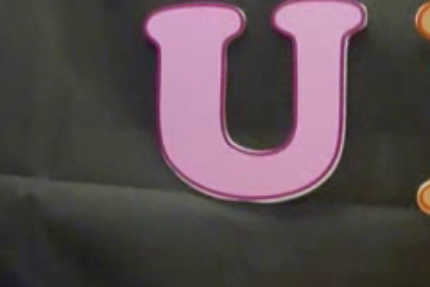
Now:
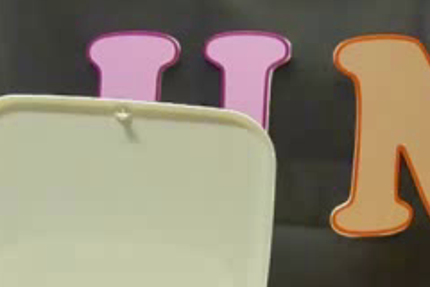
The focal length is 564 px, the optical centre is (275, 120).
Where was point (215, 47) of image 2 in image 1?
[284, 16]
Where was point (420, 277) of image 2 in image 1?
out of view
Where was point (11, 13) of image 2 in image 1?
out of view
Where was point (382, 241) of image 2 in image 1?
out of view
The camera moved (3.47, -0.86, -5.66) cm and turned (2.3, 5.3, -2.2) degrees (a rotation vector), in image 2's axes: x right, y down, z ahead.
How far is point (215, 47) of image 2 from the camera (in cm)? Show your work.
Match in image 1: (284, 16)
Lens distortion: too large to triangulate
Estimated depth ≈ 77.7 cm
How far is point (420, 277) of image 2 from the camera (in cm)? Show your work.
Match in image 1: out of view, so can't triangulate
Estimated depth ≈ 72.8 cm
